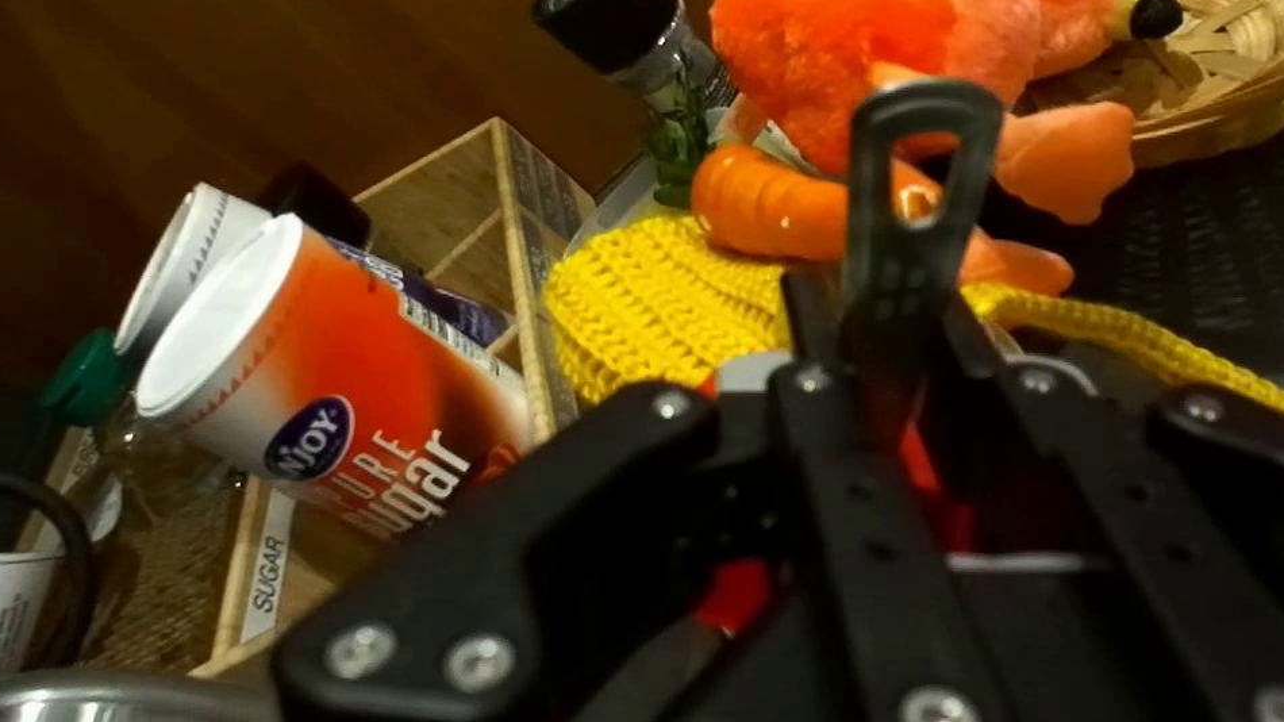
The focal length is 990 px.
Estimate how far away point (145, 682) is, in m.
0.22
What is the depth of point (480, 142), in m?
0.56
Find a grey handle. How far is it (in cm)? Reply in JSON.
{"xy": [906, 273], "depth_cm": 14.2}
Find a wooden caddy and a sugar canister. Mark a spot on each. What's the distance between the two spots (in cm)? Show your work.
Wooden caddy: at (541, 210), depth ~ 50.1 cm
Sugar canister: at (368, 380), depth ~ 31.1 cm
Offset across the image ~ 6.4 cm
Depth offset = 50.1 - 31.1 = 19.0 cm
Total distance = sqrt(offset across the image**2 + depth offset**2) = sqrt(6.4**2 + 19.0**2) = 20.0 cm
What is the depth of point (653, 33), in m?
0.43
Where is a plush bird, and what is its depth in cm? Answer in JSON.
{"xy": [867, 15], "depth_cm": 30.6}
